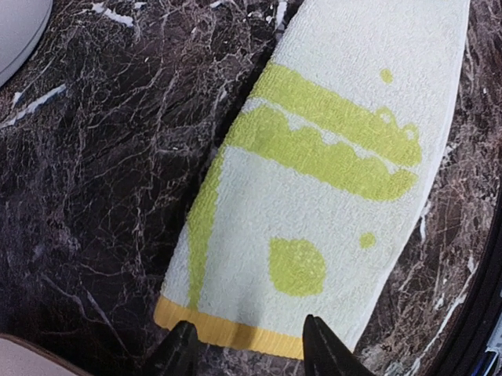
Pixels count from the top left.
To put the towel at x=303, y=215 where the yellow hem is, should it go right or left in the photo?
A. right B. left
B.
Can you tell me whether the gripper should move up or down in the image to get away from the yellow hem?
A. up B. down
A.
